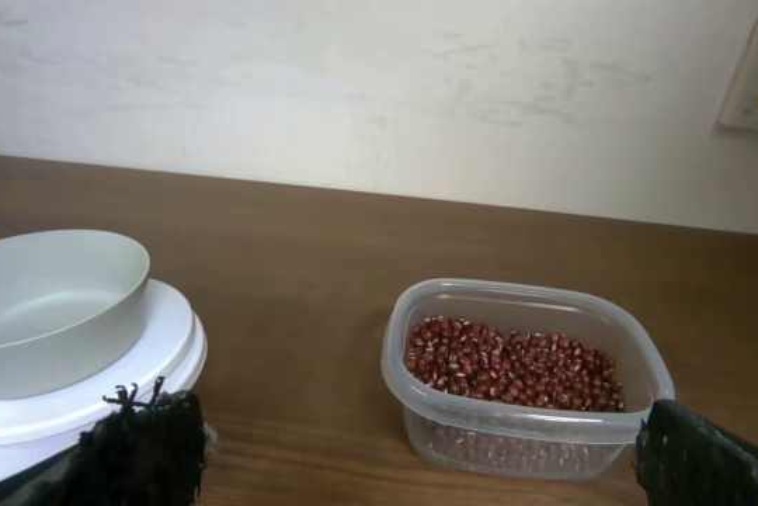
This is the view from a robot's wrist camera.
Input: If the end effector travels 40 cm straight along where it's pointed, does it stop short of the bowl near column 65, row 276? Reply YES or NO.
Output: NO
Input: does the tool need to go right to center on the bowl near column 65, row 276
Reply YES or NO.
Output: NO
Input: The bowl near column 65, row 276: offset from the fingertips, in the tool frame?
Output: left: 24.9 cm, then down: 7.1 cm, then forward: 19.9 cm
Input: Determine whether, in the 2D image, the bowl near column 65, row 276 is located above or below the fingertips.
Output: above
